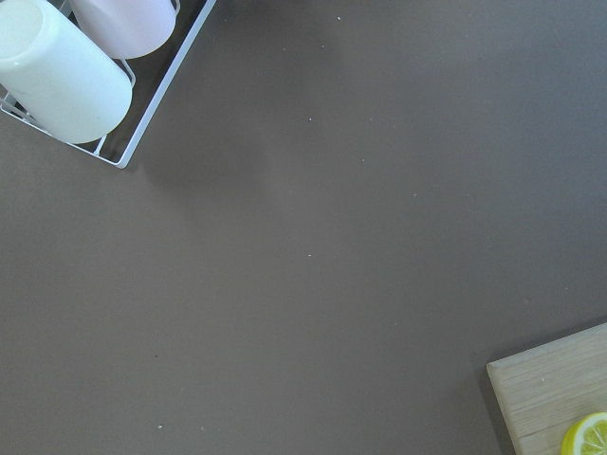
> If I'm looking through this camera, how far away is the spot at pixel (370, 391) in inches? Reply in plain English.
It's about 15.6 in away.
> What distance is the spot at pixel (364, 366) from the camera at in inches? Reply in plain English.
15.7 in.
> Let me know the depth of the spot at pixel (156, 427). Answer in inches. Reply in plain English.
15.4 in, roughly.
